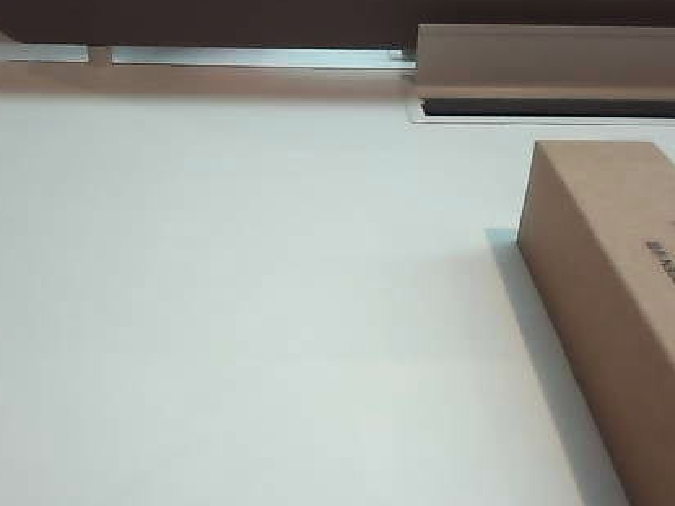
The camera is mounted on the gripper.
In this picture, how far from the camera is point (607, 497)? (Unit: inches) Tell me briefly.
The camera sees point (607, 497) at a depth of 11.3 inches.
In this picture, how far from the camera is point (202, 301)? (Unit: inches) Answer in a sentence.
The estimated depth of point (202, 301) from the camera is 15.6 inches.
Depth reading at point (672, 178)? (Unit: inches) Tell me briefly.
Point (672, 178) has a depth from the camera of 15.3 inches.
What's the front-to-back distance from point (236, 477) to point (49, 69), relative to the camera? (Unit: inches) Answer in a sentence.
Along the depth axis, point (49, 69) lies beyond point (236, 477) by 18.5 inches.
